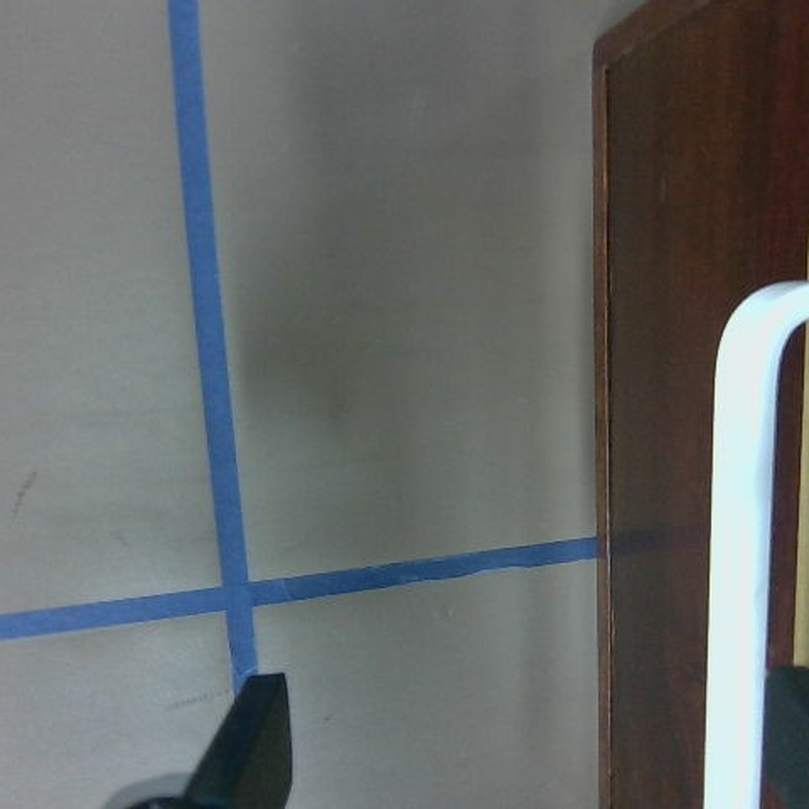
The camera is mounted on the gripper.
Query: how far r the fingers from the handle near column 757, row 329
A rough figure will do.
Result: 9 centimetres
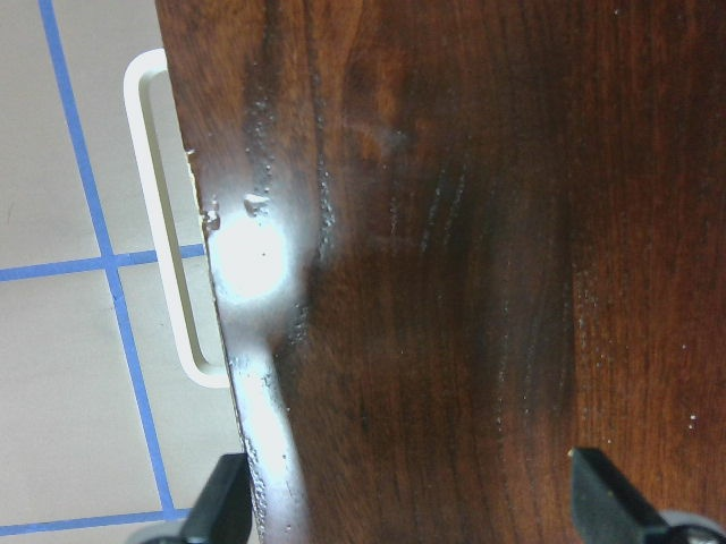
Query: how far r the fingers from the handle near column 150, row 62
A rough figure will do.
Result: 21 centimetres
